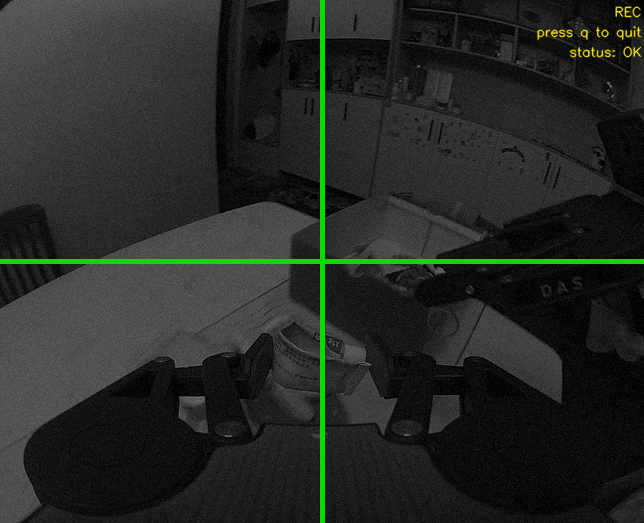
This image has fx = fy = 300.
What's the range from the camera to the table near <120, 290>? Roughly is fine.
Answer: About 0.42 m.
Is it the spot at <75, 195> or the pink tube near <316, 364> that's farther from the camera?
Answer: It would be the spot at <75, 195>.
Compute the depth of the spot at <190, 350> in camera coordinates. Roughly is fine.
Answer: 0.32 m or so.
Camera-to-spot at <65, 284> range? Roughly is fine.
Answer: 0.41 m, roughly.
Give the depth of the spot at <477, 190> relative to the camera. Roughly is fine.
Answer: It's about 1.70 m away.
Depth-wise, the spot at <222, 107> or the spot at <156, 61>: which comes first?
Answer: The spot at <156, 61> sits closer.
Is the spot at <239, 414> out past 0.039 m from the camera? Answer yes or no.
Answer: Yes
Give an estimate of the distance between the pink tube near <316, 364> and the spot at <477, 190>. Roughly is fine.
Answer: Approximately 1.95 m.
